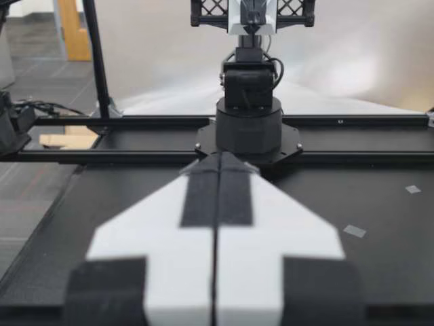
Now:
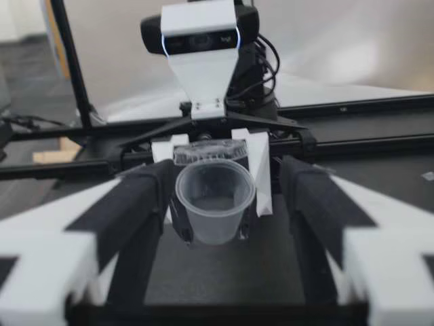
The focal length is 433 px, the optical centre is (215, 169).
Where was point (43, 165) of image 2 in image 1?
[65, 150]
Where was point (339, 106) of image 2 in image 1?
[337, 118]
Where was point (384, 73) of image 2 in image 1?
[381, 91]
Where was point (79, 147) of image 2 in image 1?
[97, 136]
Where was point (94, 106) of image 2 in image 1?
[113, 99]
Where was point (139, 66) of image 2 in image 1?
[157, 66]
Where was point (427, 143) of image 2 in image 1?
[412, 159]
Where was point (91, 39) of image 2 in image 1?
[116, 38]
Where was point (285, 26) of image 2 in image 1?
[294, 40]
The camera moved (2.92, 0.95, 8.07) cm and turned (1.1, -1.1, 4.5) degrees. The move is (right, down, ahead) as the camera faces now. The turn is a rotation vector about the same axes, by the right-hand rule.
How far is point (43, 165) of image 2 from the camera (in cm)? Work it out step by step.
Match in image 1: (65, 150)
Lens distortion: small
With the camera's turn undone = (65, 150) rotated by (-1.1, 1.1, -4.5) degrees = (74, 170)
Shift in x = 74 − 43 = 31 px
Pixels from centre = 74 − 215 = -141 px
Depth = (focal length × move right − pixels from centre × move ahead) / shift = (433 × 2.92 − (-141) × 8.07) / 31 = (1264.36 − (-1137.87)) / 31 = 2402.23 / 31 = 77.5 cm
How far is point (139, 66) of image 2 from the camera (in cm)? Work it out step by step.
Match in image 1: (157, 66)
Lens distortion: small
With the camera's turn undone = (157, 66) rotated by (-1.1, 1.1, -4.5) degrees = (158, 79)
Shift in x = 158 − 139 = 19 px
Pixels from centre = 158 − 215 = -57 px
Depth = (focal length × move right − pixels from centre × move ahead) / shift = (433 × 2.92 − (-57) × 8.07) / 19 = (1264.36 − (-459.99)) / 19 = 1724.35 / 19 = 90.8 cm
